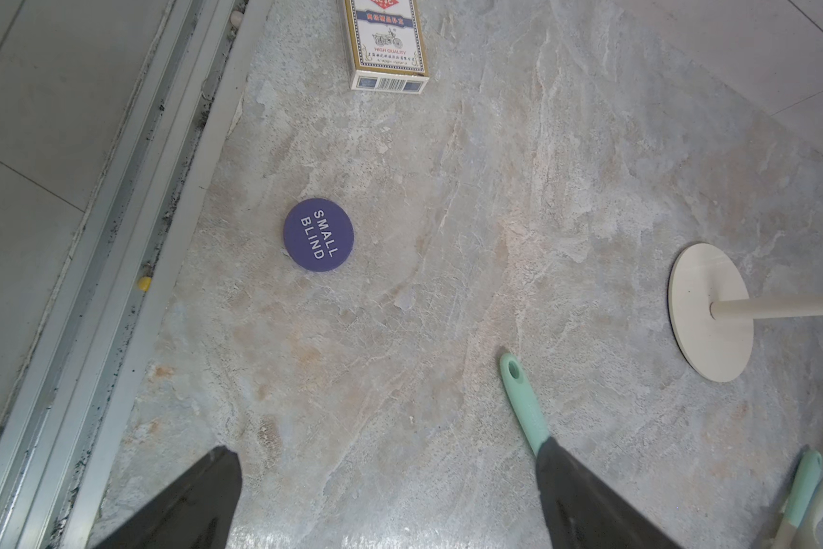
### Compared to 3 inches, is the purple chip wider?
No.

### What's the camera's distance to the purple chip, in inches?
8.5 inches.

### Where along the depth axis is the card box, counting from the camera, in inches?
9.4 inches.

